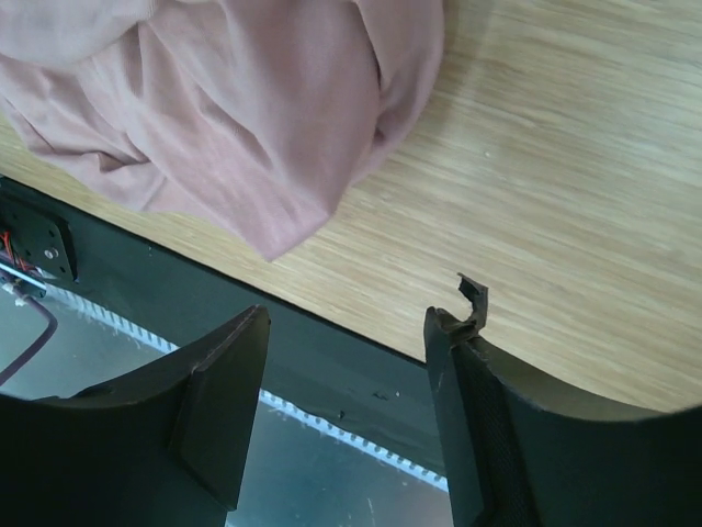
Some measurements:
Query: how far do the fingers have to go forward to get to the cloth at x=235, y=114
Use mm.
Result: 56 millimeters in the pointing direction.
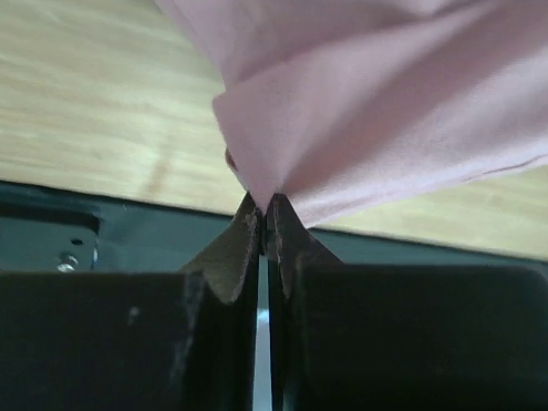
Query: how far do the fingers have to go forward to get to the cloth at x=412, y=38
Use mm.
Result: 46 millimeters in the pointing direction.
